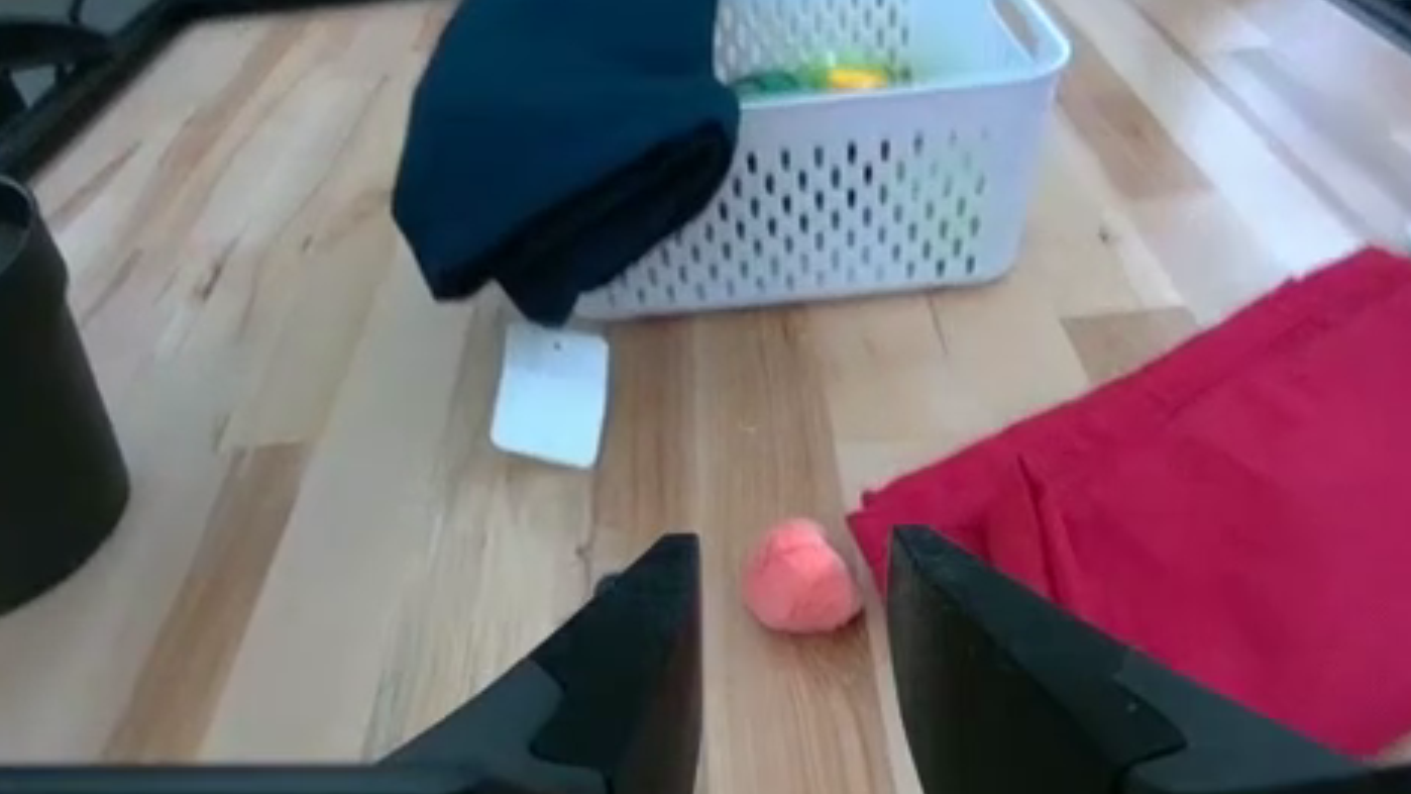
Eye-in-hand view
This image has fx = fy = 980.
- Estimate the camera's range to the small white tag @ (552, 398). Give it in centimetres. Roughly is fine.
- roughly 33 centimetres
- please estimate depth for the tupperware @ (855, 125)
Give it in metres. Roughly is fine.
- roughly 0.32 metres
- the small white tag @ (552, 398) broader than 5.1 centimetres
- no
